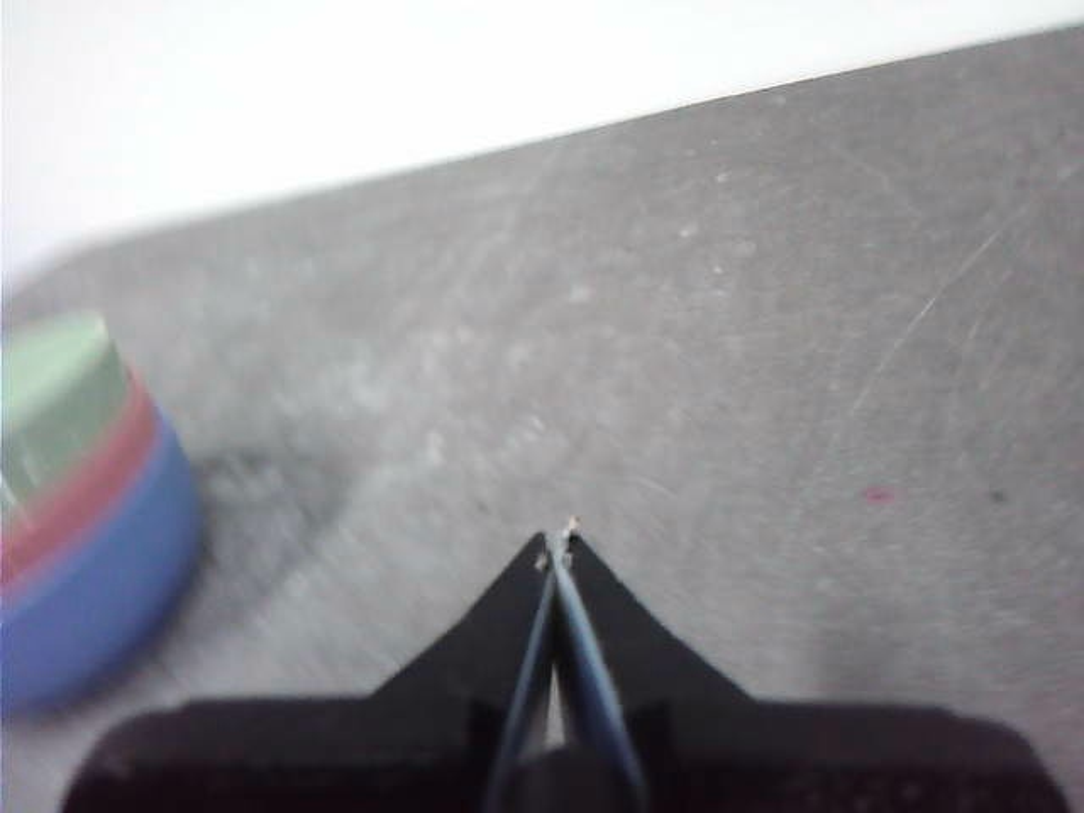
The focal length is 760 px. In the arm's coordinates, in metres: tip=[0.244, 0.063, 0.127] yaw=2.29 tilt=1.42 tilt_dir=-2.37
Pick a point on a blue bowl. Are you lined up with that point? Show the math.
Blue bowl: at (73, 625)
Going straight down, the gripper lands: below the image
Gap right in the image ≈ -0.204 m
Gap up in the image ≈ 0.099 m
Image right, in the arm's axes = (cos(yaw), sin(yaw)) = (cos(2.29), sin(2.29)) = (-0.659, 0.752)
Image up, in the arm's axes = (-sin(yaw), cos(yaw)) = (-0.752, -0.659)
Move = gap right × image right + gap up × image up = -0.204 × (-0.659, 0.752) + 0.099 × (-0.752, -0.659) = (0.060, -0.219) m
New position = tip + move = (0.244, 0.063) + (0.060, -0.219) = (0.304, -0.156) m
Distance to move = √(0.060² + (-0.219)²) = 0.227 m
Lined up (within 0.02 m)? 0.227 ≥ 0.02, so no
